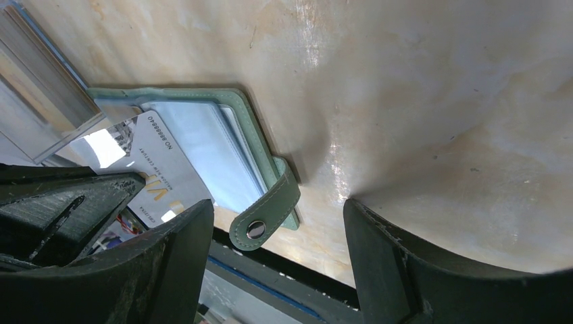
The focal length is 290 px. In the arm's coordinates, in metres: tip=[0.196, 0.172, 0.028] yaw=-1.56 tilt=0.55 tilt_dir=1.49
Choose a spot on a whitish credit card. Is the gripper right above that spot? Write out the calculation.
Whitish credit card: at (159, 177)
Spot straight below the gripper: (278, 204)
Error right in the picture ≈ -0.093 m
Error up in the picture ≈ -0.029 m (measured parallel to the ground, though from here the point appears above the landing spot)
Picture right, in the arm's axes = (cos(yaw), sin(yaw)) = (cos(-1.56), sin(-1.56)) = (0.011, -1.000)
Picture up, in the arm's axes = (-sin(yaw), cos(yaw)) = (1.000, 0.011)
Move = error right × picture right + error up × picture up = -0.093 × (0.011, -1.000) + (-0.029) × (1.000, 0.011) = (-0.030, 0.093) m
Goal = tip + move = (0.196, 0.172) + (-0.030, 0.093) = (0.166, 0.265) m
Distance to move = √((-0.030)² + 0.093²) = 0.098 m
Lined up (within 0.02 m)? 0.098 ≥ 0.02, so no
